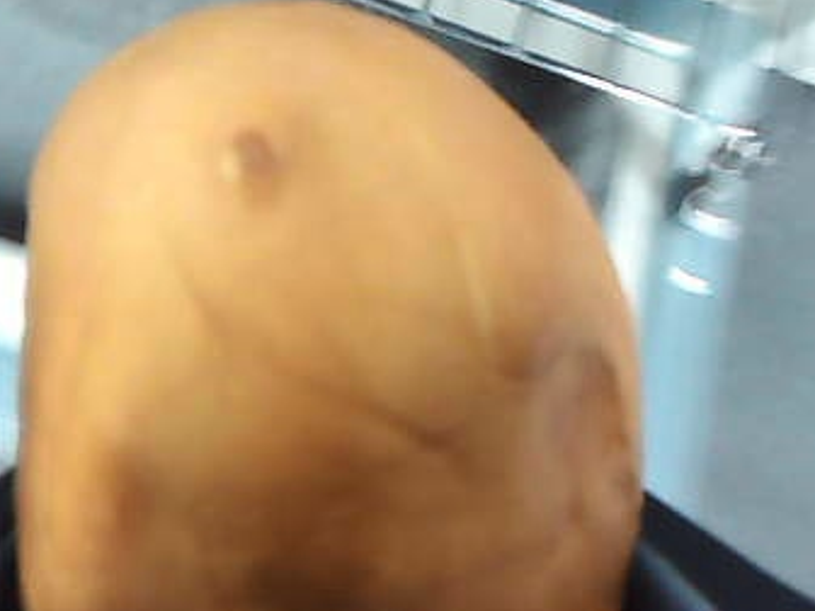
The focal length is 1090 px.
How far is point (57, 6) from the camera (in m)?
0.306
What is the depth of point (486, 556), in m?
0.083
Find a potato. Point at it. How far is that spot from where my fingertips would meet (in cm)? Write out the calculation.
Where the fingertips would meet: at (329, 466), depth ≈ 13.4 cm
Potato: at (323, 408), depth ≈ 7.8 cm
Ahead = object depth - fingertip depth = 7.8 - 13.4 = -5.6 cm
Right of the fingertips ≈ 0.0 cm
Down from the fingertips ≈ -1.5 cm
Total distance = sqrt(ahead^2 + right^2 + down^2) = sqrt((-5.6)^2 + 0.0^2 + (-1.5)^2) = 5.8 cm
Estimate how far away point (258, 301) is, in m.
0.079
